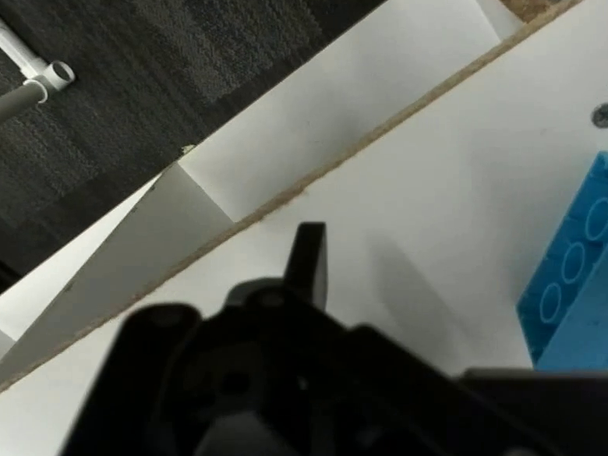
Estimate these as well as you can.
Comparing pixel <194, 210> and the blue block near <579, 295>, the smaller distance from the camera belongs to the blue block near <579, 295>.
From where the picture was taken, pixel <546, 340> is about 17 centimeters away.
Looking through the camera, pixel <521, 252> is about 19 centimeters away.
The direct distance between pixel <546, 340> and pixel <224, 223> works out to 41 centimeters.
The vector from the blue block near <579, 295> to pixel <521, 252> has a length of 3 centimeters.
Pixel <515, 193> sits 18 centimeters from the camera.
The distance separating pixel <355, 81> and pixel <515, 193> is roughly 32 centimeters.
From the lens, pixel <224, 223> is about 55 centimeters away.
